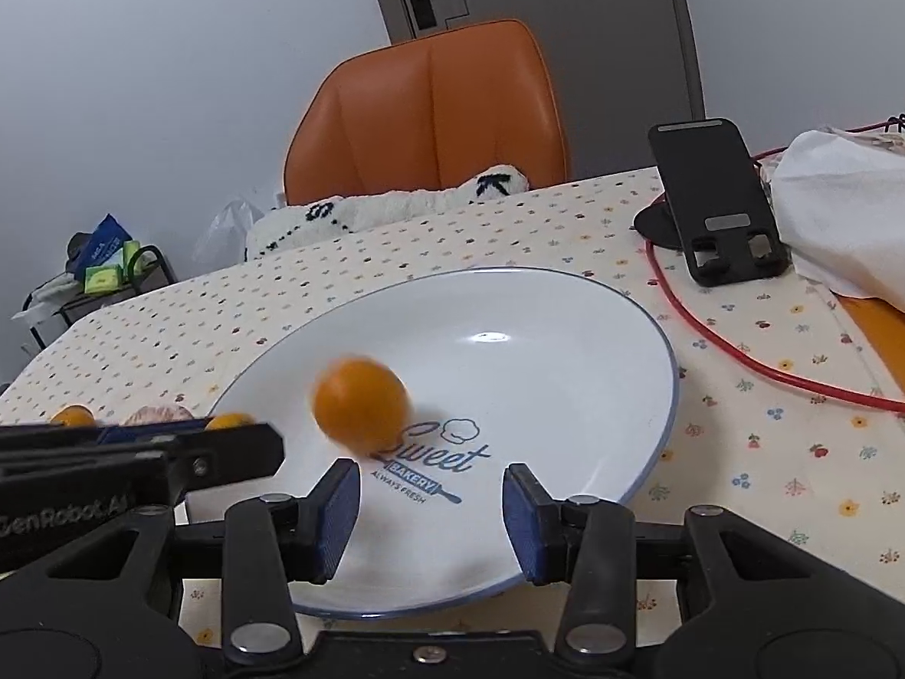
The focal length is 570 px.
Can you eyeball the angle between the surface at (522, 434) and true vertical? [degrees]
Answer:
85 degrees.
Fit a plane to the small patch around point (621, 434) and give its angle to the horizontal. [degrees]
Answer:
44 degrees.
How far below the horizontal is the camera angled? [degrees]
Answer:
31 degrees.
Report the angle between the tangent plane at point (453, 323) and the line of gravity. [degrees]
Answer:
48 degrees.
